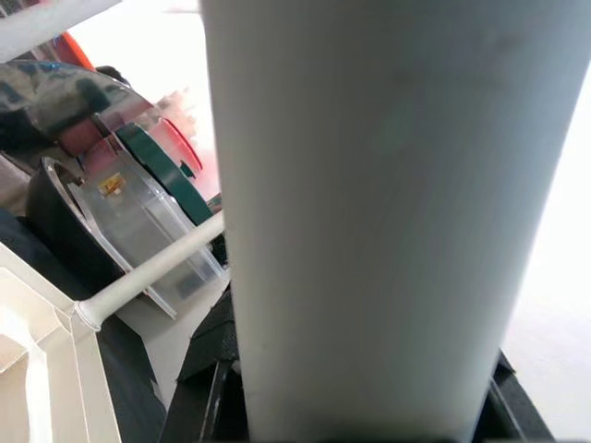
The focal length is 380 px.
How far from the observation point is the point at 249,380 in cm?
6.1

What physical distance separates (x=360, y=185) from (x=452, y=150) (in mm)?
10

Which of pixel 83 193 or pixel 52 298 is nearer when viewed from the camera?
pixel 52 298

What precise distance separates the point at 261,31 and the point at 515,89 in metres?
0.027

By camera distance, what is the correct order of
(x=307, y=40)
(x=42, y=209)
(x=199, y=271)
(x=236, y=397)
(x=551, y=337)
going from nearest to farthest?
(x=307, y=40), (x=236, y=397), (x=551, y=337), (x=42, y=209), (x=199, y=271)

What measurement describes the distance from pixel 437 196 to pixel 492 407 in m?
0.043

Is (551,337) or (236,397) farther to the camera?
(551,337)

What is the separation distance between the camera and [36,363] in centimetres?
40.8

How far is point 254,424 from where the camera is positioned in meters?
0.063

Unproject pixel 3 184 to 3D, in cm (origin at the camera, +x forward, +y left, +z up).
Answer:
(67.2, 53.2, 6.7)

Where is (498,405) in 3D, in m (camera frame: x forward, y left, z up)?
(0.063, -0.033, -0.031)

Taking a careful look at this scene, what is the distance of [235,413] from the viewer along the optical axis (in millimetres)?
63

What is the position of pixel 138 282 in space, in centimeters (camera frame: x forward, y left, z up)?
(55.6, 23.9, -9.1)

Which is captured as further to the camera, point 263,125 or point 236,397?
point 236,397

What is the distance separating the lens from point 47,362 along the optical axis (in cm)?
42.4

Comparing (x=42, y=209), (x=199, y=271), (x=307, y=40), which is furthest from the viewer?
(x=199, y=271)

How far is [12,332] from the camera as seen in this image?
40.6 centimetres

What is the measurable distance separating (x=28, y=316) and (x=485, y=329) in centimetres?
53.3

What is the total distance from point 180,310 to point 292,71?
32.94 inches

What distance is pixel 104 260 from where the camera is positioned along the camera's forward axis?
66.8 cm

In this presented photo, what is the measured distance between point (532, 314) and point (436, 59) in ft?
1.881

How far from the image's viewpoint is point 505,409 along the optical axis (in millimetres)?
62

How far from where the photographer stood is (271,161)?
45 millimetres
